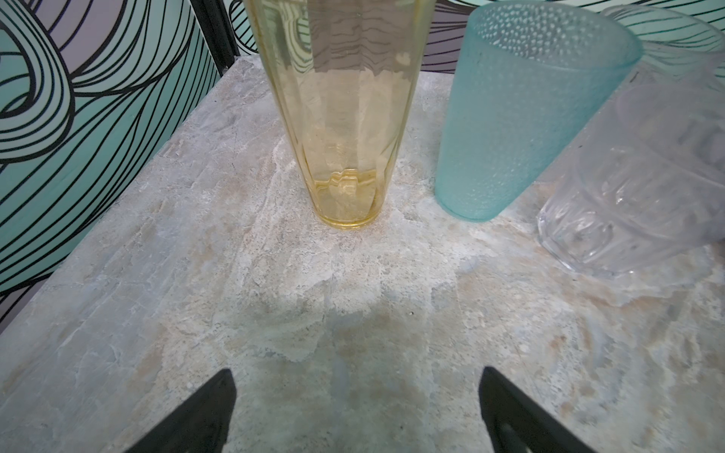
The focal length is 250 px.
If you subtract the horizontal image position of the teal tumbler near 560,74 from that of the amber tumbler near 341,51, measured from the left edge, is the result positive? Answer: no
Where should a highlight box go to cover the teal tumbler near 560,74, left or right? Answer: right
